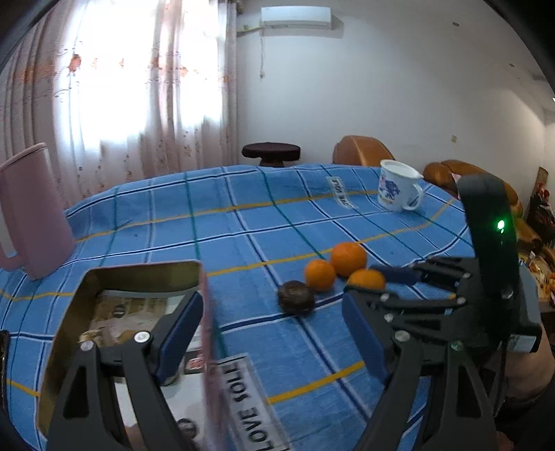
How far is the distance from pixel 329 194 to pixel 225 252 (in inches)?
10.44

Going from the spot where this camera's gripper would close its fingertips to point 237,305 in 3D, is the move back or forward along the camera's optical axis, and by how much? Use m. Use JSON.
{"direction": "forward", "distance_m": 0.078}

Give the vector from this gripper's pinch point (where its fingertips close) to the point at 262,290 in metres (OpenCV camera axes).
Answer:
(-0.009, 0.023, 0.096)

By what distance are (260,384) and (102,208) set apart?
0.417m

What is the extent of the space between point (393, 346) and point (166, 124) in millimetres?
1570

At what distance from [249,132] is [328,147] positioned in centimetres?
96.8

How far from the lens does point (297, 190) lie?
42.2cm

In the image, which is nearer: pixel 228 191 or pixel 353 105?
pixel 228 191

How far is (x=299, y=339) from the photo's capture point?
17.6cm

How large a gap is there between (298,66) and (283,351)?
2.678m

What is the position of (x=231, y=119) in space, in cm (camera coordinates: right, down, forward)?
(-44.8, -132.4, 209.9)

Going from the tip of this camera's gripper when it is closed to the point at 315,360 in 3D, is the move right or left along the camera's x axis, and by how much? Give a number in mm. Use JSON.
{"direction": "right", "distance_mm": 38}

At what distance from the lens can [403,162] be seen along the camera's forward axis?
2163mm

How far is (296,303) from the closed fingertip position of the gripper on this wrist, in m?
0.069

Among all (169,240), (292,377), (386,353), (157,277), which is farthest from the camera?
(169,240)

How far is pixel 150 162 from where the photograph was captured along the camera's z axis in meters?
1.164

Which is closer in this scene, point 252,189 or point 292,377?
point 292,377

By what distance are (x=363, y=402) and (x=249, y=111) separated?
2.702 metres

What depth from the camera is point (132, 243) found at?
11.54 inches

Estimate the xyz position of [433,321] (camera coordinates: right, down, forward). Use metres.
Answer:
(0.098, 0.051, 0.093)

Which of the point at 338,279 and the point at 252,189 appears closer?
the point at 338,279

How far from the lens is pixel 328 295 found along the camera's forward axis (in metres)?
0.223

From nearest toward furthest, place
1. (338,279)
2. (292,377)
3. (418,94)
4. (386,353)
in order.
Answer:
1. (386,353)
2. (292,377)
3. (338,279)
4. (418,94)

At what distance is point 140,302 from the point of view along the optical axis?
0.643 feet

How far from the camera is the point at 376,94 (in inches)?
71.73

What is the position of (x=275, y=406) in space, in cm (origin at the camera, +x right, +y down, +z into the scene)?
(0.4, 12.7, 12.2)

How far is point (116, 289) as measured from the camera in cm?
19.7
